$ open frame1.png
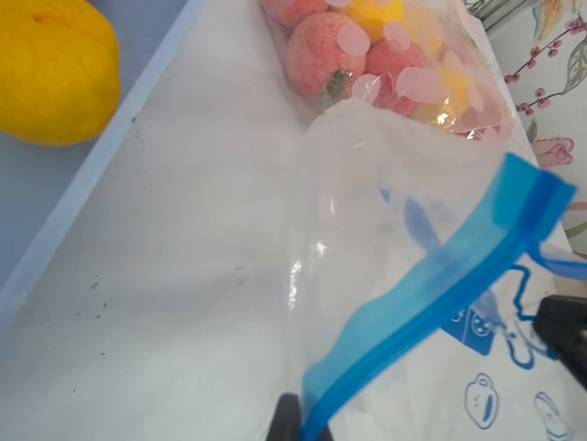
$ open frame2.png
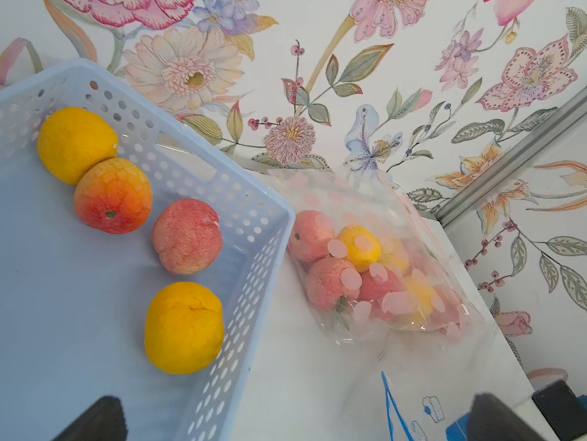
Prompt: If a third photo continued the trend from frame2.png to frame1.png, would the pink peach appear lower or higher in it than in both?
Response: Higher

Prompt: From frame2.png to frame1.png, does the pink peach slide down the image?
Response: No

